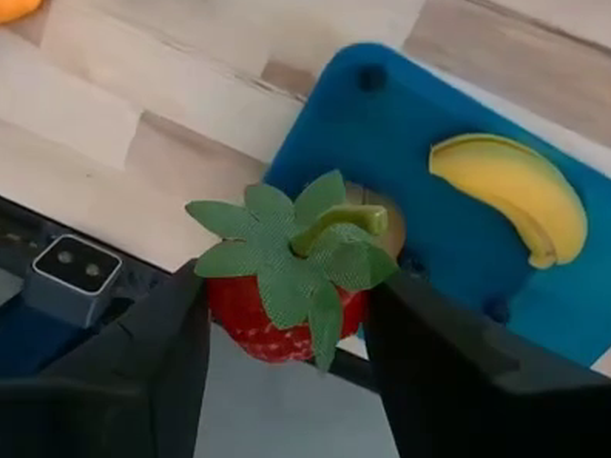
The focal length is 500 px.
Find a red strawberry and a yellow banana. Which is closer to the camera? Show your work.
Red strawberry: pixel (280, 319), depth ≈ 9.0 cm
Yellow banana: pixel (514, 196), depth ≈ 25.2 cm
Compare the depths: 9.0 < 25.2
Closer to the camera: red strawberry
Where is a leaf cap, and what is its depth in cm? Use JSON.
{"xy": [300, 249], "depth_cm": 9.4}
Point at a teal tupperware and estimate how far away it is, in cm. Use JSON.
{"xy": [466, 278], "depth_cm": 30.3}
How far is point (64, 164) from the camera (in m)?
0.316
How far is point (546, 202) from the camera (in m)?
0.250
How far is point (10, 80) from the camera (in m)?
0.303
